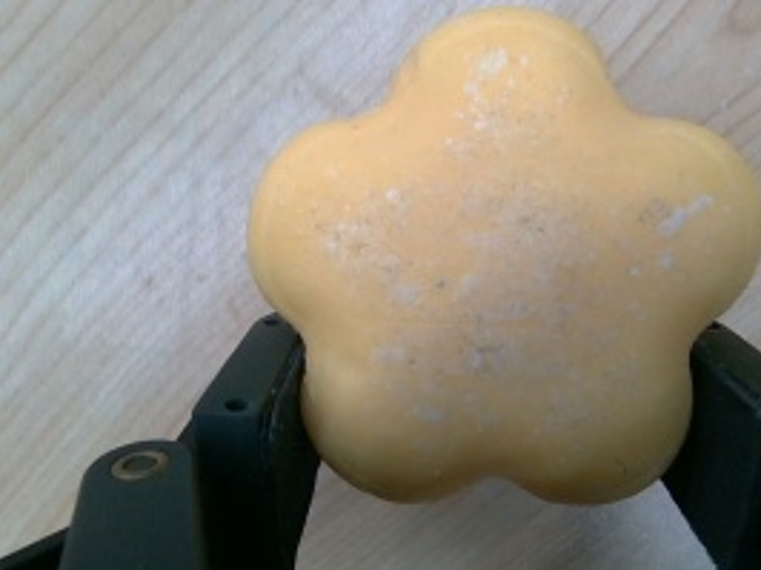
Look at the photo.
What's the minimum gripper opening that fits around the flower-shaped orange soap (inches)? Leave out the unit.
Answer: 2.0
